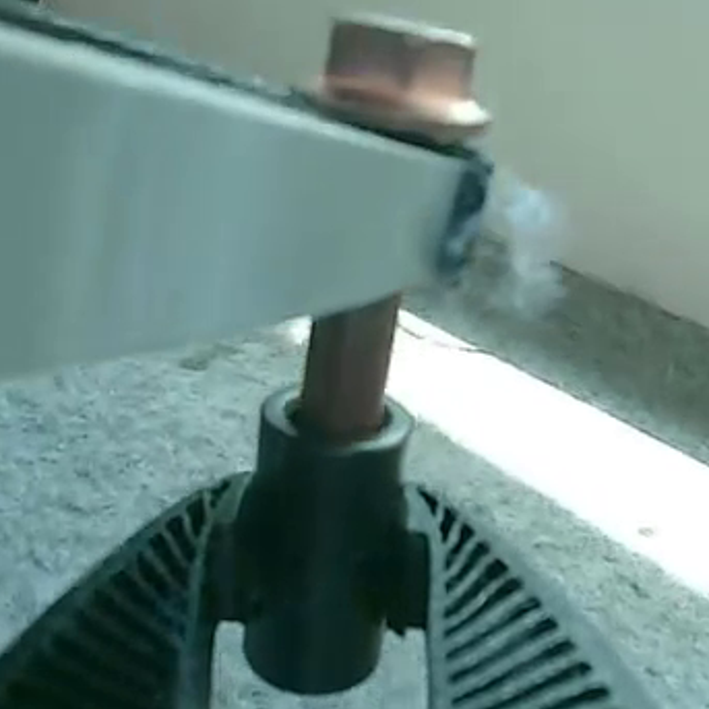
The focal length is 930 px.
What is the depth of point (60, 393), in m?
0.35
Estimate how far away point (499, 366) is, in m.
0.42
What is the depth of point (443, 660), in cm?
9.3
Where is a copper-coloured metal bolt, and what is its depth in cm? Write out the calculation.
Position in the image: (395, 73)
Opposite edges: (328, 59), (471, 92)
Span in the image = √((471 − 328)² + (92 − 59)²) = 147 px
Actual span ≈ 1.7 cm
Depth = focal length × actual span / span in the image = 930 × 1.7 / 147 = 10.8 cm
